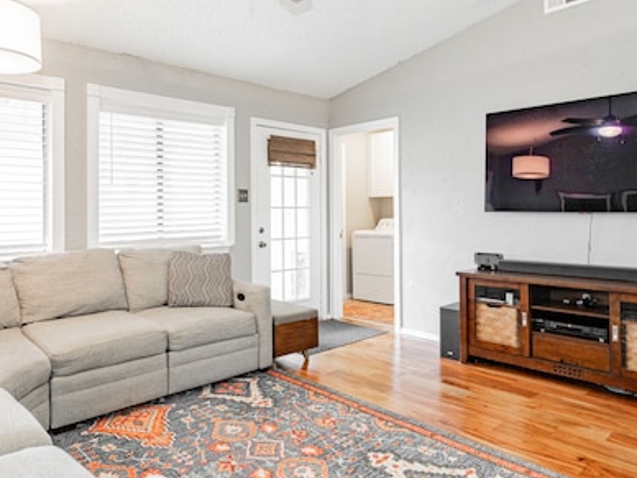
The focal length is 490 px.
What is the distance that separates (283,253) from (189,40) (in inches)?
88.9

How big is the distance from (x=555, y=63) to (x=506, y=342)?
6.88 ft

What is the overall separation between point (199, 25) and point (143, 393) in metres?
2.55

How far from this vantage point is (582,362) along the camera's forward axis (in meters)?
3.44

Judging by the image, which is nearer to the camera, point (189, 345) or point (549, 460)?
point (549, 460)

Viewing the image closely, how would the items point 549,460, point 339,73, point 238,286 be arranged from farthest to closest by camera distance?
point 339,73, point 238,286, point 549,460

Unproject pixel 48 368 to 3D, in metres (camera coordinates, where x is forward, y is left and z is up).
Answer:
(2.41, 1.37, -0.65)

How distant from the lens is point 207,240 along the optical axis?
435cm

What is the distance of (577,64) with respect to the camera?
371cm

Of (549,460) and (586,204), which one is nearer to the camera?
(549,460)

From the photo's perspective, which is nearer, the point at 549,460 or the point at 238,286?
the point at 549,460

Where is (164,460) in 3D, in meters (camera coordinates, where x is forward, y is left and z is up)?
(2.31, 0.72, -1.03)

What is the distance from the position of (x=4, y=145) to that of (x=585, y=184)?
406 centimetres

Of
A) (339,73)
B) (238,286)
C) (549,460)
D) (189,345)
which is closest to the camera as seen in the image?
(549,460)

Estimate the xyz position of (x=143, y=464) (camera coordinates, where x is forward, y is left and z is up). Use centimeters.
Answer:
(228, 81, -103)

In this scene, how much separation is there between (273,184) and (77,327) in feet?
8.20

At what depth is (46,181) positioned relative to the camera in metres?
3.37

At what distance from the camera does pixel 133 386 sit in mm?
2808

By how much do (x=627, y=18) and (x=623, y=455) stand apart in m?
2.76

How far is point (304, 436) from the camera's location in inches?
103

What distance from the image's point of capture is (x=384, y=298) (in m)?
6.12

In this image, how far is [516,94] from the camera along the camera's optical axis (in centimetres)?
401

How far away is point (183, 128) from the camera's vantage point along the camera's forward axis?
416cm
